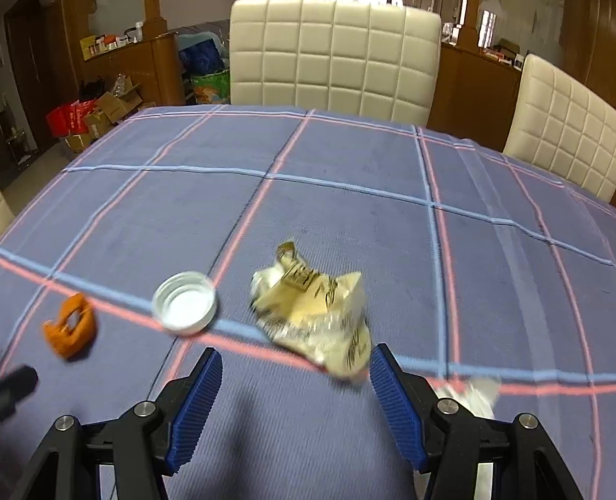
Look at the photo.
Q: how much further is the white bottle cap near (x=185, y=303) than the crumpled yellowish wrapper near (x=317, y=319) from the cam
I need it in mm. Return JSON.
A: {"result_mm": 25}
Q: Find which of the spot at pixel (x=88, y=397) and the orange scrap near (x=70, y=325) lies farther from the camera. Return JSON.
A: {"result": "orange scrap near (x=70, y=325)"}
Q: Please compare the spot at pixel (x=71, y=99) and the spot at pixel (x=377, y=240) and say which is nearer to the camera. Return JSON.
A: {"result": "spot at pixel (x=377, y=240)"}
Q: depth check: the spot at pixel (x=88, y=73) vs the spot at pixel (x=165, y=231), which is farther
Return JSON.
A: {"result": "spot at pixel (x=88, y=73)"}
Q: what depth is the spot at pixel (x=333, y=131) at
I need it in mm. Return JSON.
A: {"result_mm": 353}
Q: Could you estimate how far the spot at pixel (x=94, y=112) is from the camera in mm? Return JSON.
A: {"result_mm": 1611}
